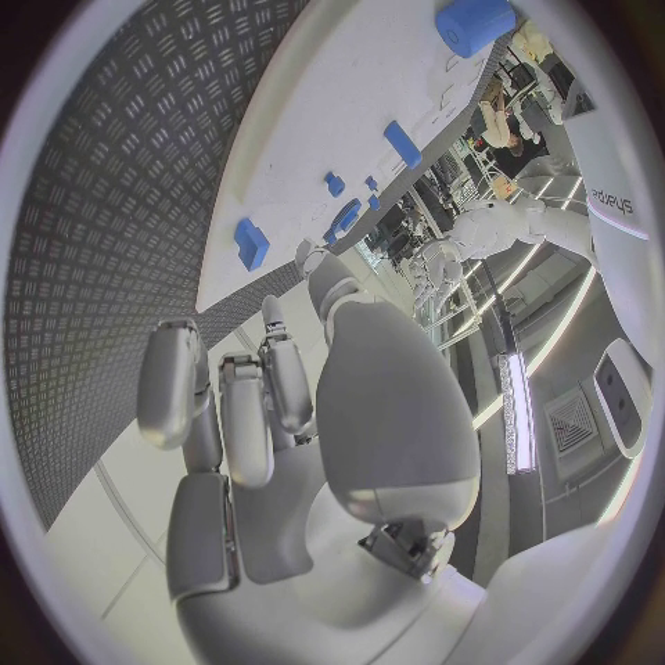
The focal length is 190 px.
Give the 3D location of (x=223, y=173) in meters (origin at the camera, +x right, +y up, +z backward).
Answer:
(-0.057, 0.071, -0.081)

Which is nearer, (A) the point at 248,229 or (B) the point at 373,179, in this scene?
(A) the point at 248,229

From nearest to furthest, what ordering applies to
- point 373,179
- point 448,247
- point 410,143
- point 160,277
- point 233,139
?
point 233,139
point 160,277
point 410,143
point 373,179
point 448,247

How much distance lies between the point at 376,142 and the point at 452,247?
0.32 m

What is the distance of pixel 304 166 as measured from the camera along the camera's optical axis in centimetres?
10.2

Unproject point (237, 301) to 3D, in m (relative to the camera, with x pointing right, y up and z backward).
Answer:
(-0.128, 0.037, -0.252)

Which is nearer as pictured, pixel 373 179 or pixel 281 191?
pixel 281 191

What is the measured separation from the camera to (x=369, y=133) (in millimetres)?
115

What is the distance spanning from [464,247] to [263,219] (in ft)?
1.38

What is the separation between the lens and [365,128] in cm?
10.5

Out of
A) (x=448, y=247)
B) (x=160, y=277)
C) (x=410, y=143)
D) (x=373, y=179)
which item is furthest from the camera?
(x=448, y=247)

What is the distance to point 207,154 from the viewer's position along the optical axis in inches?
2.53

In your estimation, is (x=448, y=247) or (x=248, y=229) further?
(x=448, y=247)

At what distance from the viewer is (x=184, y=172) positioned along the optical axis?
0.06 m

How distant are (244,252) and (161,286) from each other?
0.214ft

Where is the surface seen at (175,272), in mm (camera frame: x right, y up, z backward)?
(-107, 35, -105)

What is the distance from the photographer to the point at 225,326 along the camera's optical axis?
0.28 metres

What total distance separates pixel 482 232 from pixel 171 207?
50.0 centimetres

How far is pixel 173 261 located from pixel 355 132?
0.477 ft

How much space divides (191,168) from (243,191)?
0.097ft

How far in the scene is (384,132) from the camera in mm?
126

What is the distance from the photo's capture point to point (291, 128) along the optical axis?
0.224ft

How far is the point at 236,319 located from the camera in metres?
0.30
